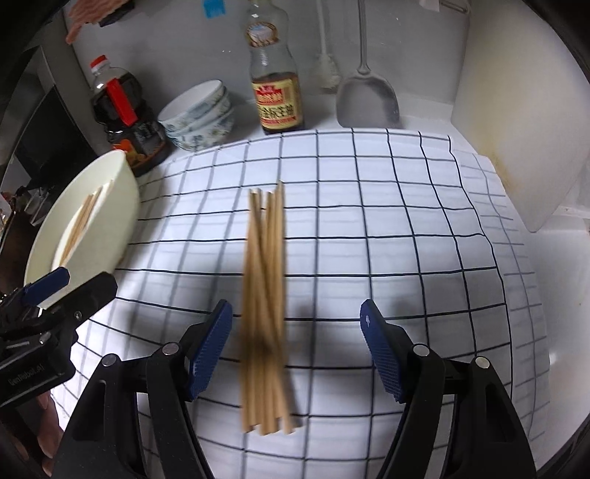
pixel (210, 341) distance to camera: 3 inches
pixel (199, 415) distance to camera: 6 inches
pixel (352, 166) distance to camera: 10 inches
pixel (266, 347) distance to camera: 7 inches
pixel (443, 275) distance to camera: 7 inches
